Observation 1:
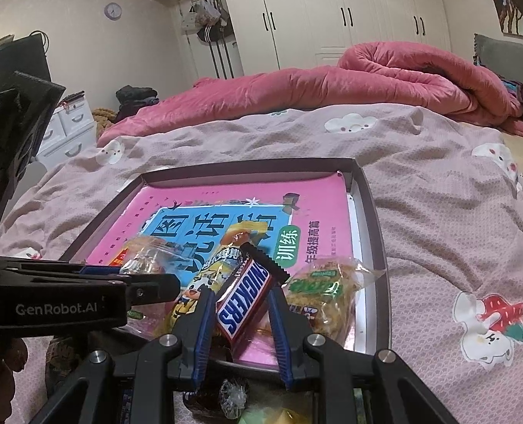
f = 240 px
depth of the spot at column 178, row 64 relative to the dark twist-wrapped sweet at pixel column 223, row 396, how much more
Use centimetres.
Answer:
about 259.4cm
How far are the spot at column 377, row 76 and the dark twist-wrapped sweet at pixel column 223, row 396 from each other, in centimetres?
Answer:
about 78.3cm
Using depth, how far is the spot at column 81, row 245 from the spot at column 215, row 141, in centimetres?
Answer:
about 29.7cm
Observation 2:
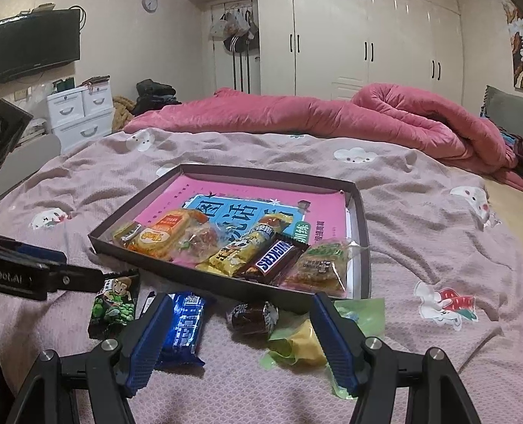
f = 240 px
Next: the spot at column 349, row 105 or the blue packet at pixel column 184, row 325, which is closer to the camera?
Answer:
the blue packet at pixel column 184, row 325
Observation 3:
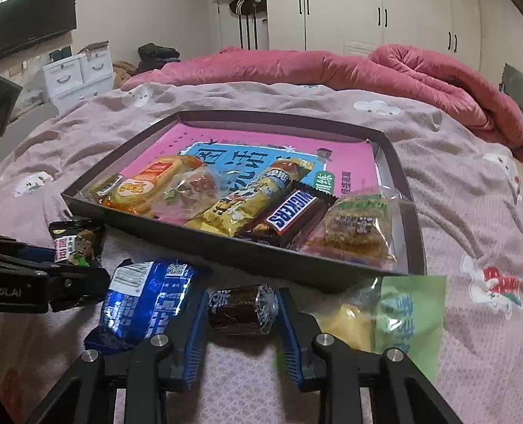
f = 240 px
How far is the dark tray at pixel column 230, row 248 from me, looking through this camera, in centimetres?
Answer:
about 13.1cm
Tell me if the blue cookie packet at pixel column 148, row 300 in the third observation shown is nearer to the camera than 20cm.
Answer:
yes
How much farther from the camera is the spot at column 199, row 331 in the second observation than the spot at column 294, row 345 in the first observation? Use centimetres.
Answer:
8.8cm
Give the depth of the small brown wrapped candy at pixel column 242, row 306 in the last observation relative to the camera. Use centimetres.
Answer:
about 10.5cm
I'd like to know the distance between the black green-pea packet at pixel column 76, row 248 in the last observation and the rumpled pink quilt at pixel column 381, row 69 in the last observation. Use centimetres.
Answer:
about 82.1cm
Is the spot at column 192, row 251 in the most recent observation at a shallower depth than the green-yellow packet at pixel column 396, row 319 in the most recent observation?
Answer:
no
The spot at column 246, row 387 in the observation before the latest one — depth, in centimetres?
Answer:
about 13.0cm
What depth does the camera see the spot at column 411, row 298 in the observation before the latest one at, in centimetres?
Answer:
about 18.5cm
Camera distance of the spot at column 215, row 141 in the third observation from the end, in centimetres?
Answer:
about 42.6cm
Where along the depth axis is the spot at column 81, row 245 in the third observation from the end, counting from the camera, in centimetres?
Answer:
about 22.0cm
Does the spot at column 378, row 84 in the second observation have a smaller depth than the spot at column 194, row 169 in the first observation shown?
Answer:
no
